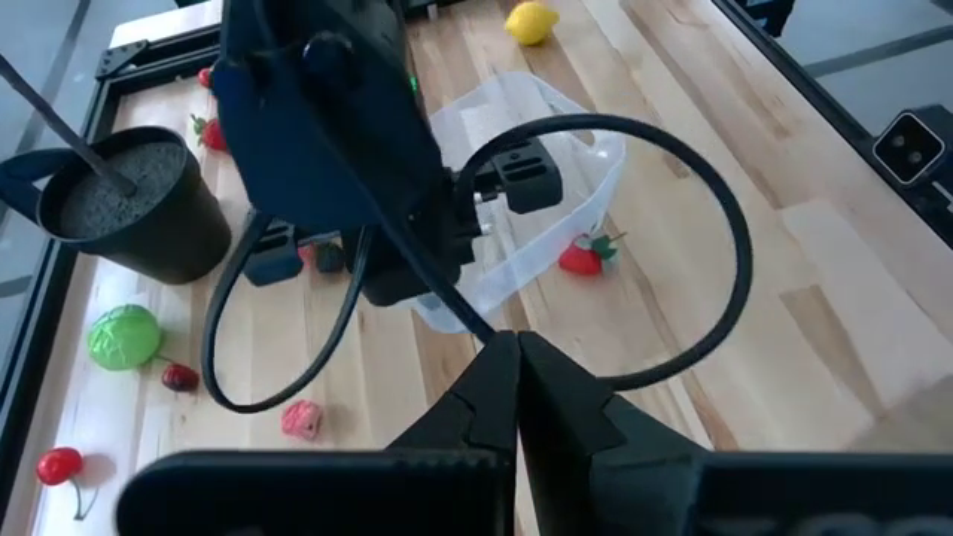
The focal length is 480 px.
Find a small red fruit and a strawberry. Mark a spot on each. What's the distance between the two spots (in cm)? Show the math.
Small red fruit: at (180, 378), depth: about 36.3 cm
Strawberry: at (587, 253), depth: about 37.2 cm
Difference in the image plane: about 32.4 cm
Depth difference = 37.2 - 36.3 = 0.9 cm
Total distance = sqrt(difference in the image plane^2 + depth difference^2) = sqrt(32.4^2 + 0.9^2) = 32.4 cm
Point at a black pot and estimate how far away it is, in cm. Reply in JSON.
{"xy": [173, 244], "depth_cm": 38.5}
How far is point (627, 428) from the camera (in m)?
0.06
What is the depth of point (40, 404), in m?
0.39
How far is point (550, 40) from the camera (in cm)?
54.0
